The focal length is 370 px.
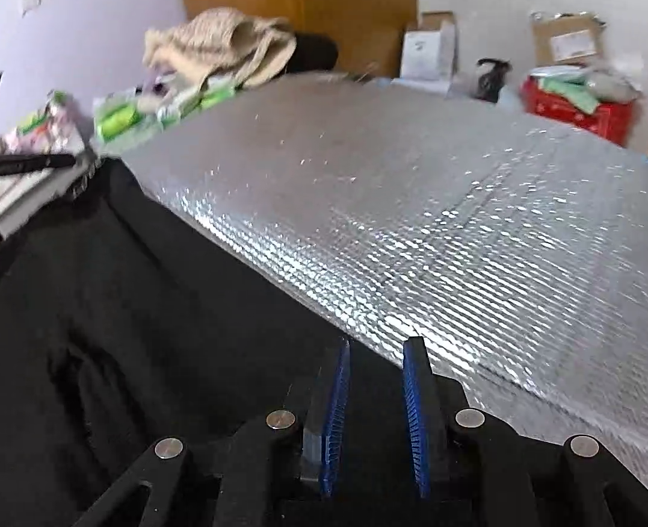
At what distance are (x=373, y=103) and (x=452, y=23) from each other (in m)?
1.002

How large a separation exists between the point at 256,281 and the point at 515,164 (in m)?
0.244

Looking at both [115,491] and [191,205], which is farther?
[191,205]

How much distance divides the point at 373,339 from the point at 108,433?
0.168m

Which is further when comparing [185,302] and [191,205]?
[191,205]

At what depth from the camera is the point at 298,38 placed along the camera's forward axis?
0.768 meters

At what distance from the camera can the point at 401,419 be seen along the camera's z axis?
0.524 ft

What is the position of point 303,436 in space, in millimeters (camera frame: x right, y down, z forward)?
(-5, 37, 74)

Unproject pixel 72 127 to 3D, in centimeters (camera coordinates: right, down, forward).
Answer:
(-93.7, -46.9, 106.2)

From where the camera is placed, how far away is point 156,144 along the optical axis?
0.461 meters

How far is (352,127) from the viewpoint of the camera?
38.0 centimetres

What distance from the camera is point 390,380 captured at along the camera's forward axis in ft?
0.572

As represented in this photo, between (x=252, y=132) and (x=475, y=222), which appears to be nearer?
(x=475, y=222)

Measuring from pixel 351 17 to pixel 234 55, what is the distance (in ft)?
1.589

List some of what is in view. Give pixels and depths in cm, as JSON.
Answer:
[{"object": "black garment", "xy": [129, 319], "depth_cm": 22.6}, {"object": "desk", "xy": [502, 229], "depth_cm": 24.3}]

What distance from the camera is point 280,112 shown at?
0.442m

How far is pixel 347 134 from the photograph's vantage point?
0.372m

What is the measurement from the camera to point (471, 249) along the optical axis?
23.4 cm
